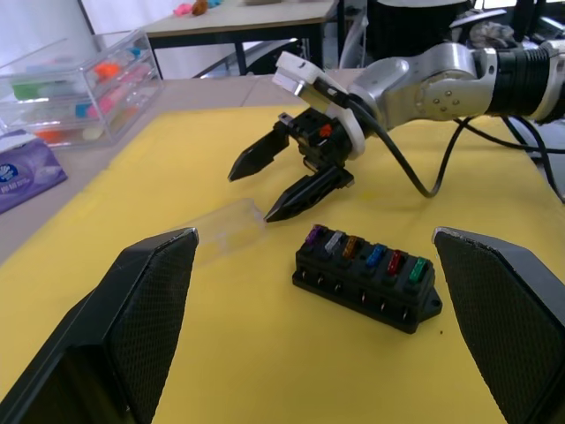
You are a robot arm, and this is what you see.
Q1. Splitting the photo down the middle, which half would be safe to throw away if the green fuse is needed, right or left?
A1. left

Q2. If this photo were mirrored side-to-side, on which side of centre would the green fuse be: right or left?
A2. left

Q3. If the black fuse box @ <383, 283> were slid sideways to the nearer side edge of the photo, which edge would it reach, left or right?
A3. right

